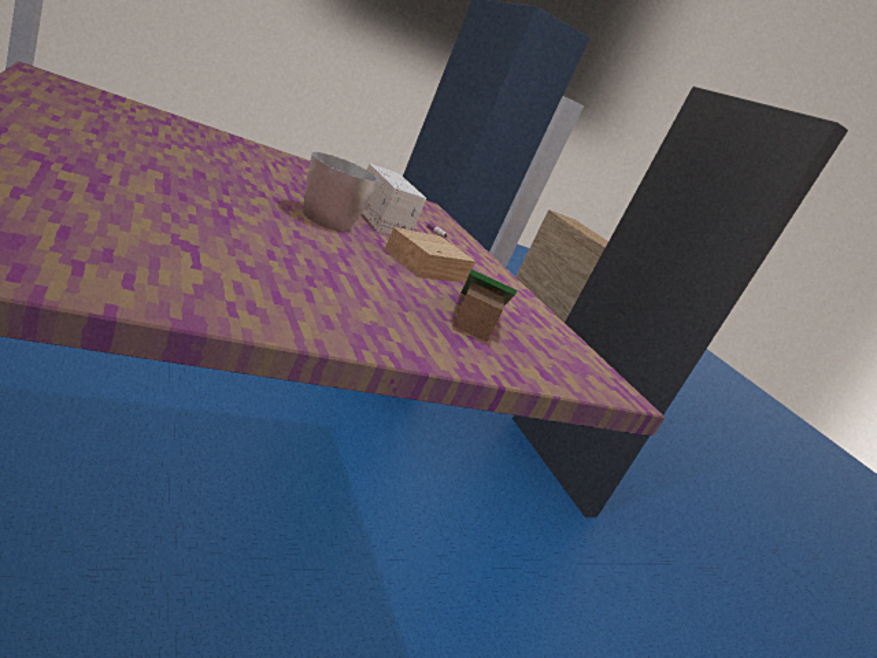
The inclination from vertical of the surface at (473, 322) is 0°.
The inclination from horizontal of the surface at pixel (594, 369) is 0°.
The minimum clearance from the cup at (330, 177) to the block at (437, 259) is 2 inches.
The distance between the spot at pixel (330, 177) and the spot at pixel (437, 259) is 7 inches.
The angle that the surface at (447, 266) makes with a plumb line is 0°.
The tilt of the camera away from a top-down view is 70°.
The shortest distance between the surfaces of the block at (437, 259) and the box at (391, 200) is 2 inches.
